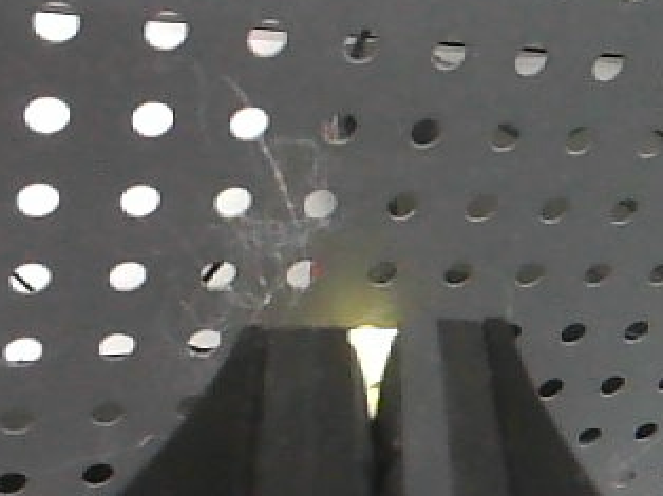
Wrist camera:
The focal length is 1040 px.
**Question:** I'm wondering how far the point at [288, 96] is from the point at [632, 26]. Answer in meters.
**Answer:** It's about 0.065 meters.

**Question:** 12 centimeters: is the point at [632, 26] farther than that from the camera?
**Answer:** Yes

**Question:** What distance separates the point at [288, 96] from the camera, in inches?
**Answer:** Looks like 6.9 inches.

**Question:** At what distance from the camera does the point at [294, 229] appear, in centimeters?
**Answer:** 19.3 centimeters or so.

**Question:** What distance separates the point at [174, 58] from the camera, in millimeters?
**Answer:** It's about 166 millimeters away.

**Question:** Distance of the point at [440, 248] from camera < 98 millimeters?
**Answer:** No

